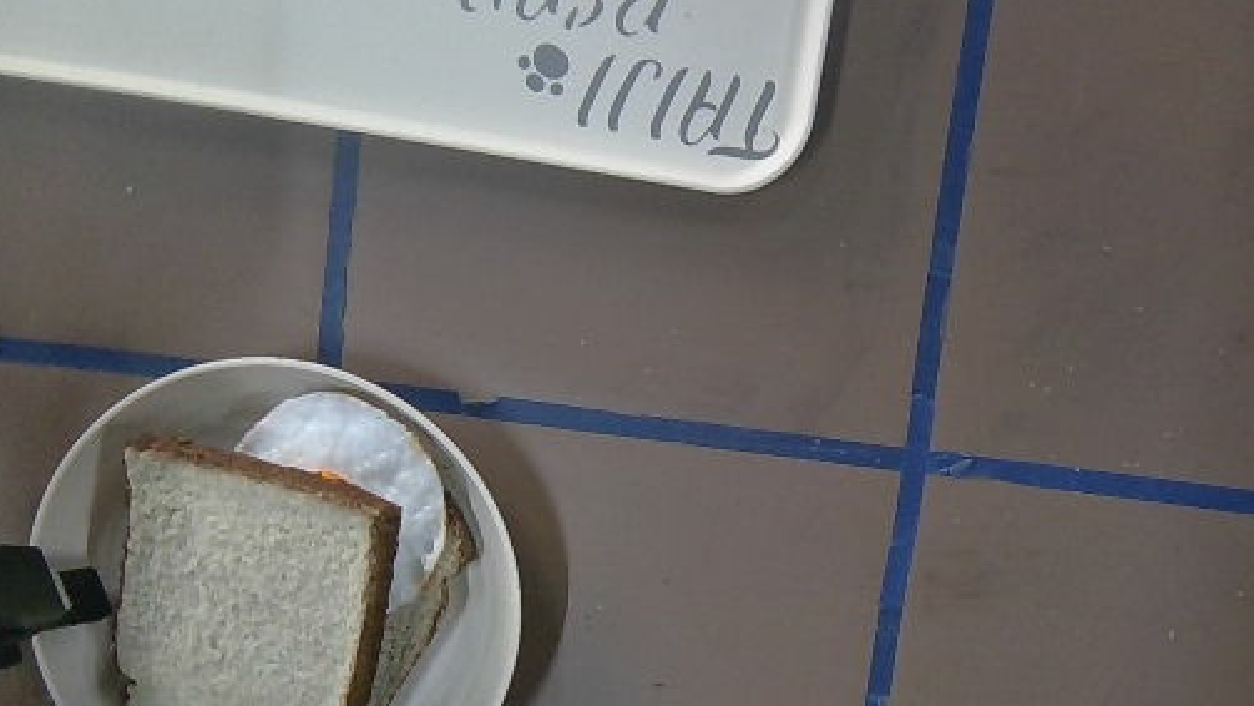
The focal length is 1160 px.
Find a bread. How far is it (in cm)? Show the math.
Pixel: (253, 604)
Opposite edges: (120, 600), (381, 641)
Apparent size = sqrt((381 - 120)^2 + (641 - 600)^2) = 264 px
True size ≈ 10.6 cm
Distance = focal length * true size / apparent size = 1160 * 10.6 / 264 = 46.6 cm
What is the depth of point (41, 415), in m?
0.488
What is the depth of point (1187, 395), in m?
0.477
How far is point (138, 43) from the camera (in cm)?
46.2
